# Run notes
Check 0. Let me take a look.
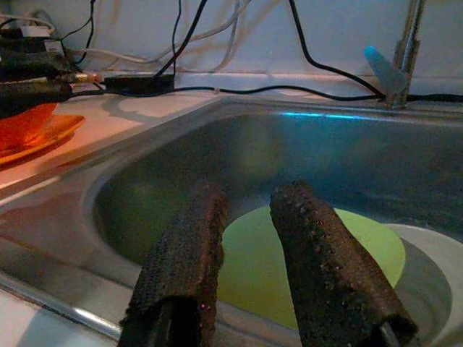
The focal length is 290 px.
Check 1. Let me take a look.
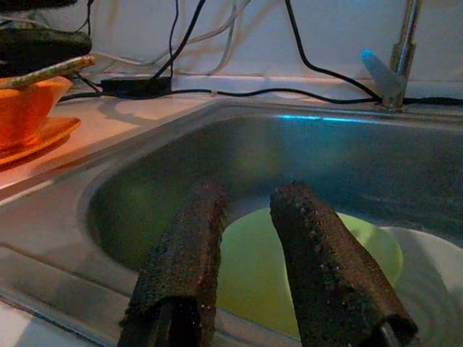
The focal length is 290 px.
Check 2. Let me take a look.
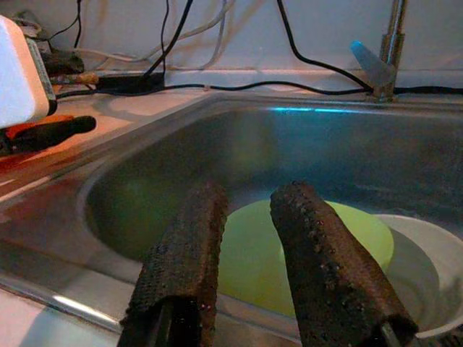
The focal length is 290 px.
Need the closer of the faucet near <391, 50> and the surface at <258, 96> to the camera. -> The faucet near <391, 50>
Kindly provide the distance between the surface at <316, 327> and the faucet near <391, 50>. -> About 43.0 cm
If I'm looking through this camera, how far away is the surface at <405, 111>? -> About 38.2 cm
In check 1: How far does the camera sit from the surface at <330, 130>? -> About 41.6 cm
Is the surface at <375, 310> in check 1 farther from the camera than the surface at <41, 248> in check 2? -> Nope
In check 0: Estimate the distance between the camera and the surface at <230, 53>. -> About 52.5 cm
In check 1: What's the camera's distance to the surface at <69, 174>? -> About 23.9 cm
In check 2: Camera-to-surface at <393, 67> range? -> About 39.0 cm
